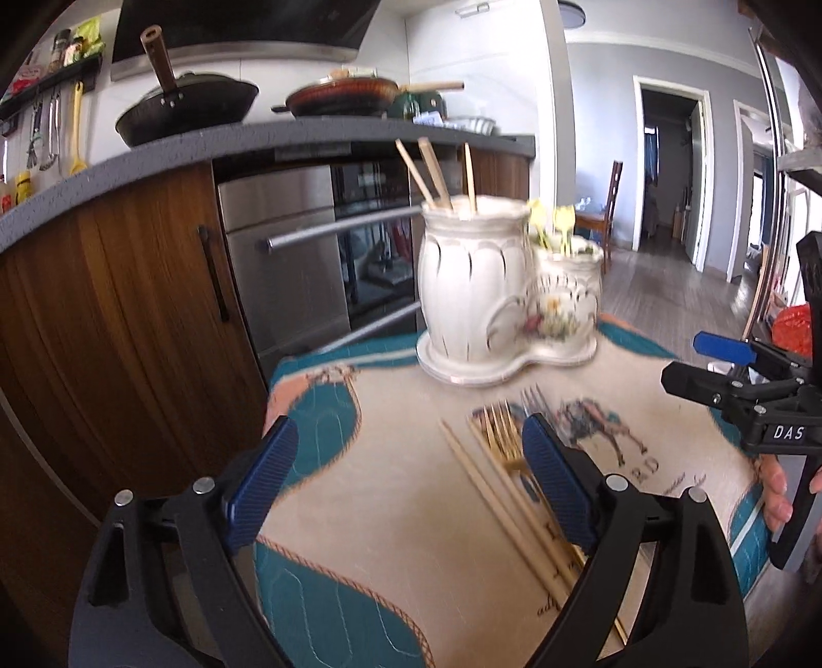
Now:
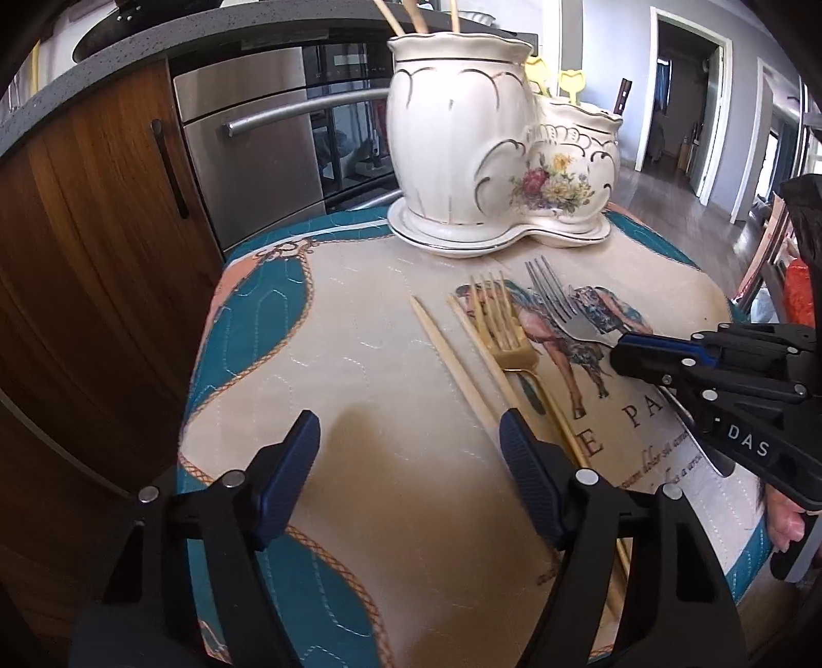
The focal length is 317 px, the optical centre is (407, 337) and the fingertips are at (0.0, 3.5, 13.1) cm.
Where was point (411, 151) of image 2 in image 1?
[439, 308]
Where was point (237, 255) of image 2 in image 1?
[285, 370]
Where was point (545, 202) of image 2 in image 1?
[541, 336]
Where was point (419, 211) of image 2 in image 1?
[443, 351]
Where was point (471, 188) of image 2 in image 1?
[484, 337]
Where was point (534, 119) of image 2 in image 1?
[532, 273]
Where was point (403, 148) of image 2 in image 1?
[432, 304]
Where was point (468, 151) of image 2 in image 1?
[482, 310]
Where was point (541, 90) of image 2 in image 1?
[539, 234]
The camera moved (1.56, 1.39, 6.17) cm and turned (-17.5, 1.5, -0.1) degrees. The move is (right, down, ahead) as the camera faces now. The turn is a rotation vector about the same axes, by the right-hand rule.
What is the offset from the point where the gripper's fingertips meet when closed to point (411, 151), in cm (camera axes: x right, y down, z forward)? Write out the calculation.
In image 1: (439, 308)
Lens distortion: too large to triangulate
Depth by eye ~ 15.8 cm
Right of the camera ~ 0.3 cm
Down from the camera ~ -10.5 cm
Offset = (right, down, depth) - fingertips = (0.3, -10.5, 15.8) - (0.0, 3.5, 13.1) = (0.3, -14.0, 2.7) cm
Is that point where the fingertips would close? no
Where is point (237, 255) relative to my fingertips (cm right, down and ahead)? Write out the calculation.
In image 1: (285, 370)
Lens distortion: too large to triangulate
Depth by eye ~ 24.4 cm
Right of the camera ~ -15.0 cm
Down from the camera ~ -7.2 cm
Offset = (right, down, depth) - fingertips = (-15.0, -7.2, 24.4) - (0.0, 3.5, 13.1) = (-15.0, -10.7, 11.3) cm
Is that point where the fingertips would close? no
